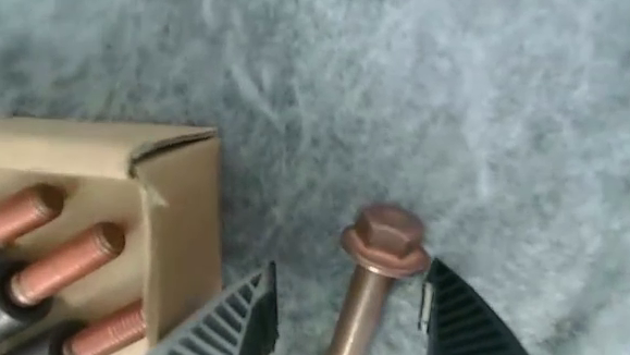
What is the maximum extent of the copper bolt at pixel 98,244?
37 mm

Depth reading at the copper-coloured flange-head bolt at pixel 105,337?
136 mm

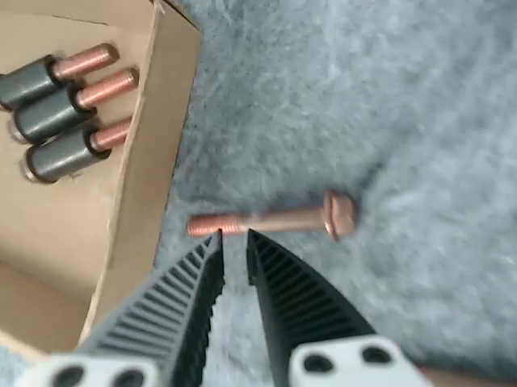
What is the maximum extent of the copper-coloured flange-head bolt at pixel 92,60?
36 mm

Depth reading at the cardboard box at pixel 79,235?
222 mm

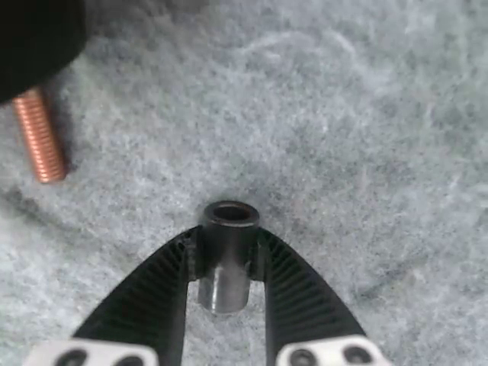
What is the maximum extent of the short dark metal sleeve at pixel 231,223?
38 mm

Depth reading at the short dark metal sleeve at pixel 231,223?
108 mm

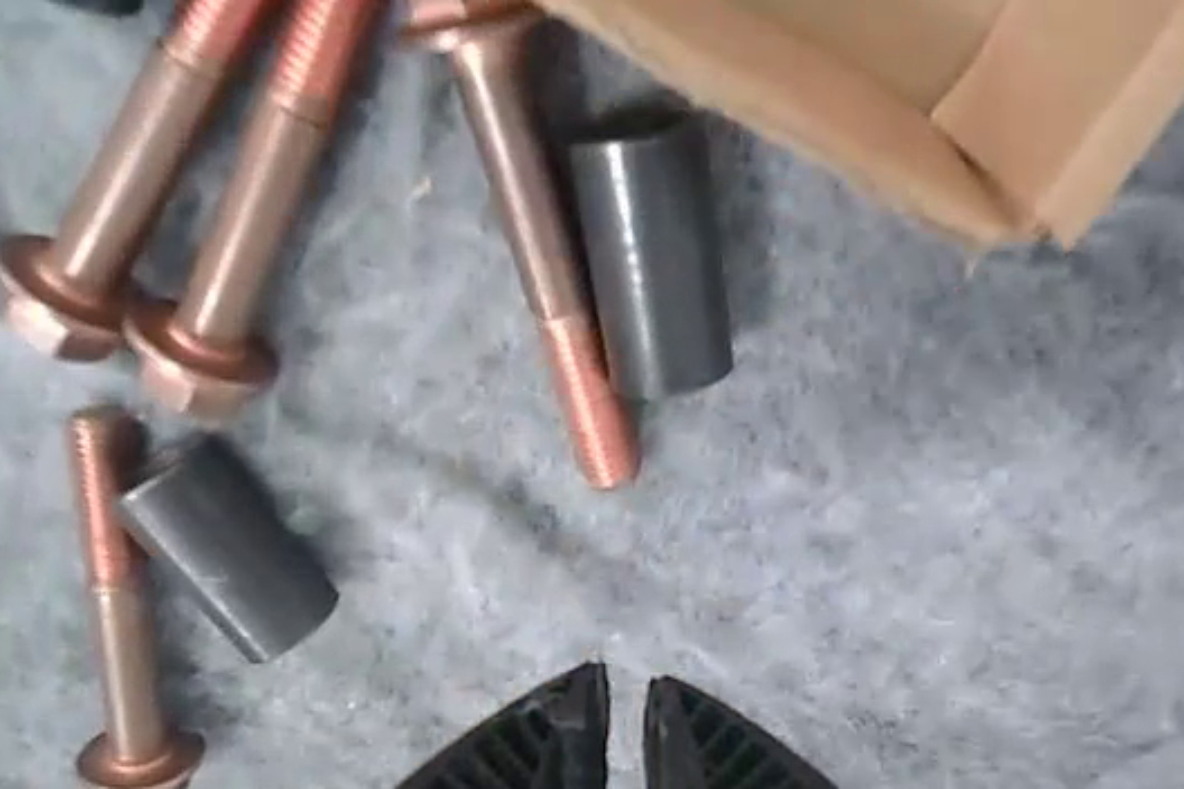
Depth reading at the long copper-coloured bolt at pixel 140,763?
185 mm

